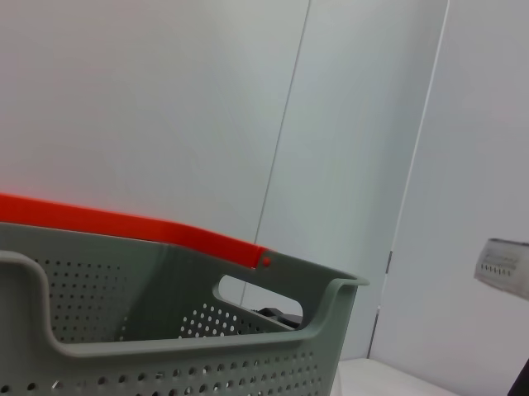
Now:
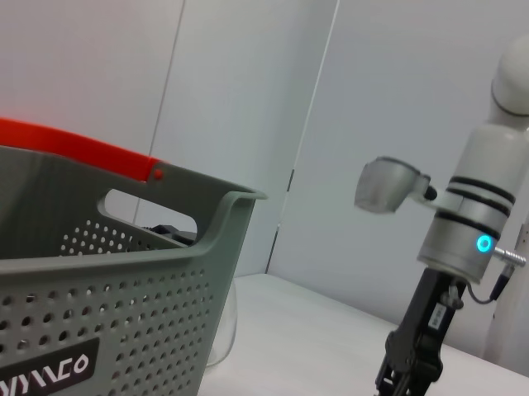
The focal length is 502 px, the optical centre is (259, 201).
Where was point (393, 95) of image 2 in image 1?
[491, 175]
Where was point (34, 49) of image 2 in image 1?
[163, 157]
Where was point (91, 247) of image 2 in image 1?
[207, 328]
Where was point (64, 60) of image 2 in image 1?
[186, 165]
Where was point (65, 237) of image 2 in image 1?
[184, 319]
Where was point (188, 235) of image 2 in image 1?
[294, 318]
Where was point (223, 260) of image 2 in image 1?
[330, 343]
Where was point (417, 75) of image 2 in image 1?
[515, 155]
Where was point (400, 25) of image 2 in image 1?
[494, 109]
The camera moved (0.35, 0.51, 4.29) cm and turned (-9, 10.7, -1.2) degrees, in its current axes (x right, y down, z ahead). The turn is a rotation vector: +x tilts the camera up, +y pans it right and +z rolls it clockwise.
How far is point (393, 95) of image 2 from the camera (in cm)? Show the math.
Match in image 1: (491, 175)
Lens distortion: small
Corrected for the turn = (491, 175) rotated by (9, -10.7, 1.2) degrees = (390, 102)
Disparity in y = 102 - 95 = 7 px, too small to triangulate
Depth by eye ≈ 89.2 cm
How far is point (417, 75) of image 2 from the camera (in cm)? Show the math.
Match in image 1: (515, 155)
Lens distortion: small
Corrected for the turn = (515, 155) rotated by (9, -10.7, 1.2) degrees = (412, 84)
Disparity in y = 84 - 75 = 9 px, too small to triangulate
Depth by eye ≈ 87.5 cm
